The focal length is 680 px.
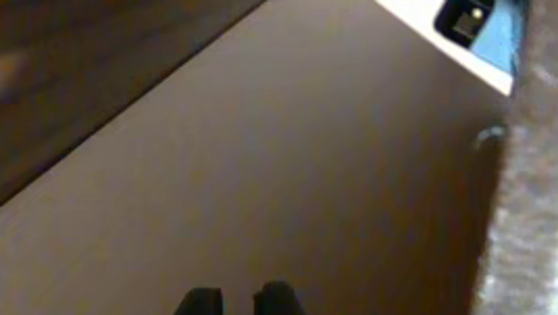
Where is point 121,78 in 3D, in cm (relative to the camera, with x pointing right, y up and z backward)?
(-3.3, 1.7, -14.0)

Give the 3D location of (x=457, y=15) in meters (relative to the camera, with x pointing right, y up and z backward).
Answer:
(0.078, 0.062, -0.297)

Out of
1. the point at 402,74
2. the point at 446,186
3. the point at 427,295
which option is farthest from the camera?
the point at 402,74

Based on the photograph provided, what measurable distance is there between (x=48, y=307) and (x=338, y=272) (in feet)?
0.212

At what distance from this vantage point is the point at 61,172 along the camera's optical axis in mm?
137

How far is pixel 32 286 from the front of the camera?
0.120 meters

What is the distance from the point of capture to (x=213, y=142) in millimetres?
163

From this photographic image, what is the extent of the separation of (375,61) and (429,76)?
0.023 m

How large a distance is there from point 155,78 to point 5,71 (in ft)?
0.241

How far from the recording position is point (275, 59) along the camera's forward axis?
19.9 centimetres

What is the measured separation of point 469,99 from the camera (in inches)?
9.34

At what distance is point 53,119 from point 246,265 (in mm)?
51

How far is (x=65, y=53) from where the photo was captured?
0.103 m

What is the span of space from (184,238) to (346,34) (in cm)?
11.3

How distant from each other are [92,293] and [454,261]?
96 mm

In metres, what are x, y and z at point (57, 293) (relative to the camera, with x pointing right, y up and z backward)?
(-0.040, -0.024, -0.122)

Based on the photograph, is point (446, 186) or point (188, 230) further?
point (446, 186)

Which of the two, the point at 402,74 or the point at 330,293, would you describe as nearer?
the point at 330,293

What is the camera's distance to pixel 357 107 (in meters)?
0.203

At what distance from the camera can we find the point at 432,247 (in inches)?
7.03

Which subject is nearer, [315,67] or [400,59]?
[315,67]

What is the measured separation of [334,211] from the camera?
0.168 metres

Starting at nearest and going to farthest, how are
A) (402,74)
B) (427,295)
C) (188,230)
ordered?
(188,230) < (427,295) < (402,74)
